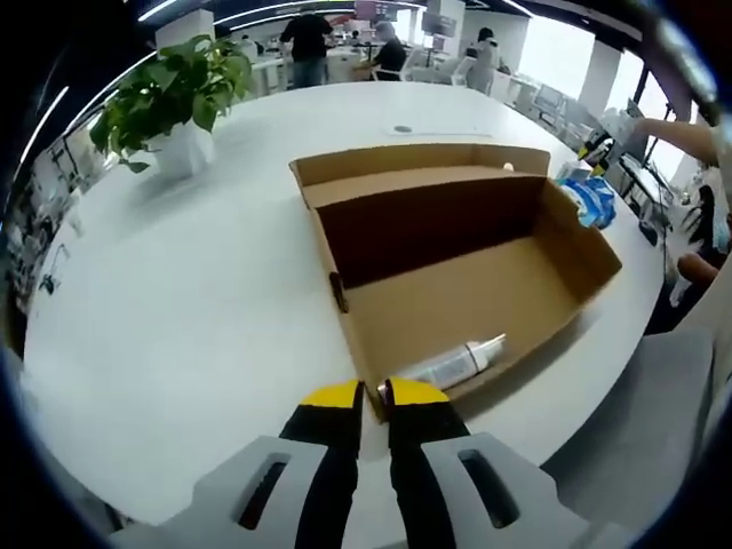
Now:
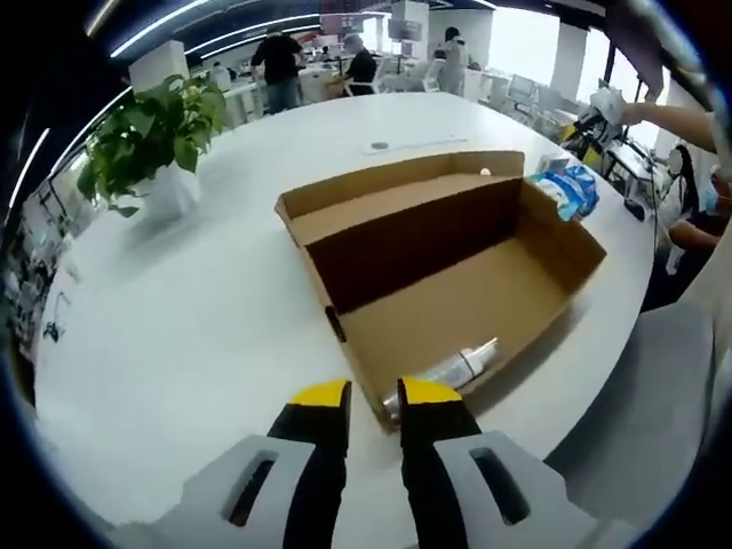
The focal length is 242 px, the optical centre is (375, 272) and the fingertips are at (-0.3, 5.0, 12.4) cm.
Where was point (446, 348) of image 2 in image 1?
[453, 338]
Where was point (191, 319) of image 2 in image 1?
[191, 278]
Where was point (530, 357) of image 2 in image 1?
[537, 359]
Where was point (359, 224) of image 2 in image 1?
[374, 195]
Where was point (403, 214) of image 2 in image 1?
[420, 192]
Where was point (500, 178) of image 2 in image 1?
[523, 174]
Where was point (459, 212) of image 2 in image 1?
[477, 201]
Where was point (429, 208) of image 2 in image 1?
[447, 192]
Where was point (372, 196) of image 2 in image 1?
[390, 173]
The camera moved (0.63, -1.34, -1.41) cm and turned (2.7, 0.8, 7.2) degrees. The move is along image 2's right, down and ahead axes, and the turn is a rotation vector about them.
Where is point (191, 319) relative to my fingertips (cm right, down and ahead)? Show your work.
In image 1: (191, 278)
Lens distortion: too large to triangulate
Estimated depth ≈ 24.4 cm
Right of the camera ≈ -23.9 cm
Down from the camera ≈ 6.2 cm
From the fingertips = (right, down, depth) − fingertips = (-23.9, 6.2, 24.4) − (-0.3, 5.0, 12.4) = (-23.6, 1.2, 12.0) cm
Is that point where the fingertips would close? no
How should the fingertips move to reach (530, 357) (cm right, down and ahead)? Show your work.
In image 1: (537, 359)
Lens distortion: too large to triangulate
Estimated depth ≈ 21.0 cm
Right of the camera ≈ 16.7 cm
Down from the camera ≈ 9.2 cm
From the fingertips = (right, down, depth) − fingertips = (16.7, 9.2, 21.0) − (-0.3, 5.0, 12.4) = (17.0, 4.2, 8.6) cm
Is that point where the fingertips would close? no
